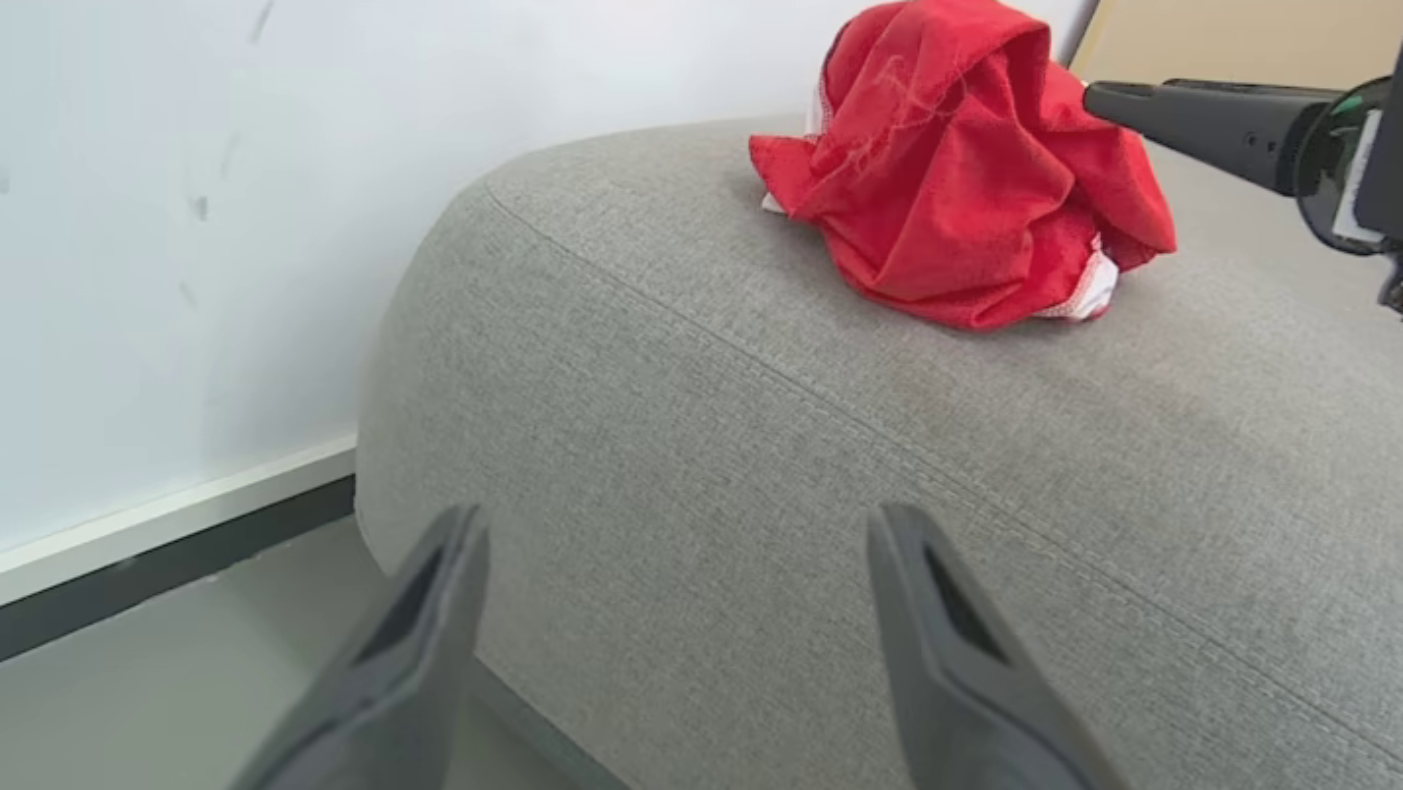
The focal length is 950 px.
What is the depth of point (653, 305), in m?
0.405
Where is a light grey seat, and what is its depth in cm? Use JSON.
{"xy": [1215, 468], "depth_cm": 36.4}
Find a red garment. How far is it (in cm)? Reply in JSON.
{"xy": [961, 183], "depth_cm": 36.5}
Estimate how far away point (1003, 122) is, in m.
0.352
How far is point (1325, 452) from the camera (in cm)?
39.1
